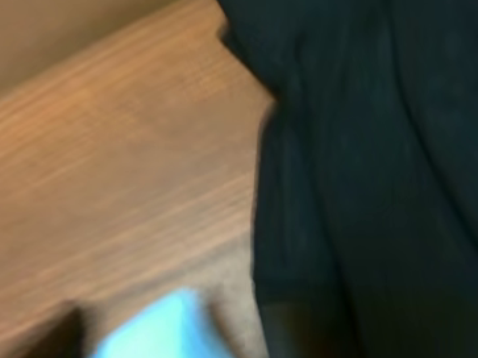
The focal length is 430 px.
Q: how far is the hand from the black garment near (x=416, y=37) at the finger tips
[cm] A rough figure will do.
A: Measured at the fingertips, my distance to the black garment near (x=416, y=37) is 22 cm.
